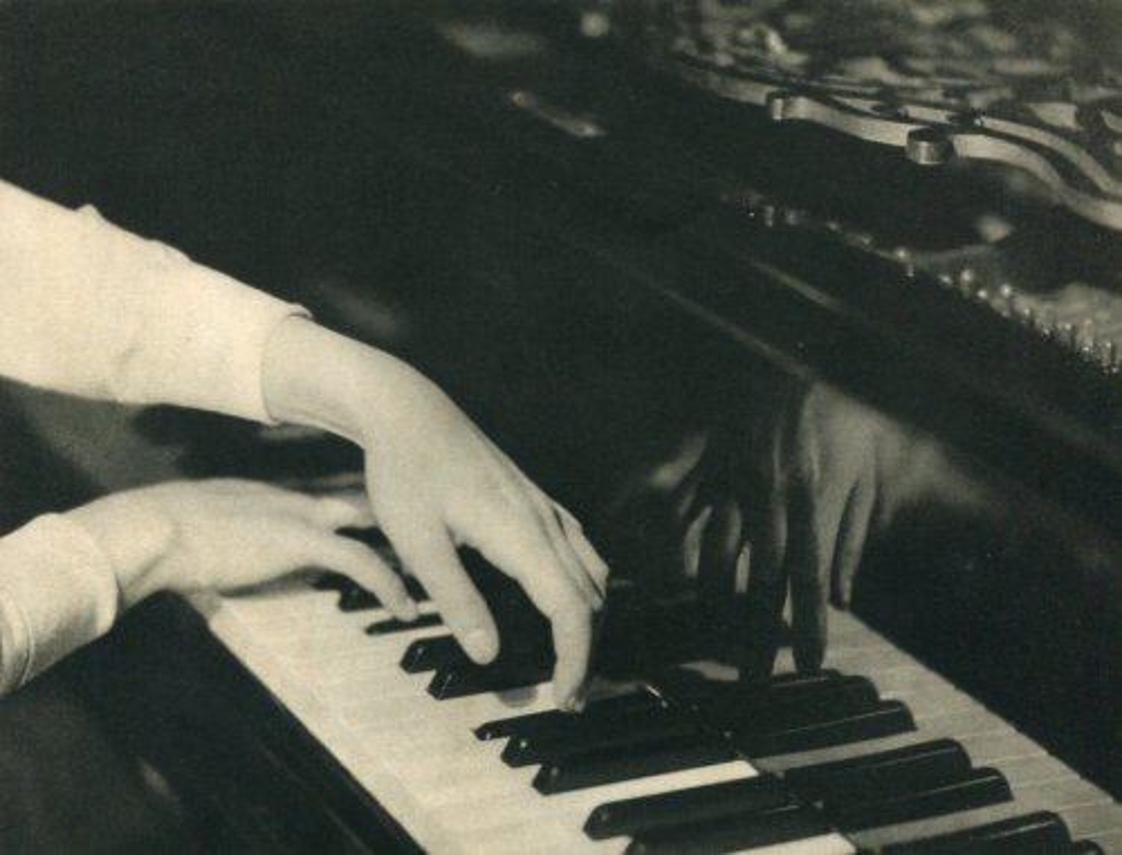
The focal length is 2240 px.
How much distance separates the camera from the black piano key at [687, 806]? Give it in centimetres. Roughly is fine.
Answer: It's about 89cm away.
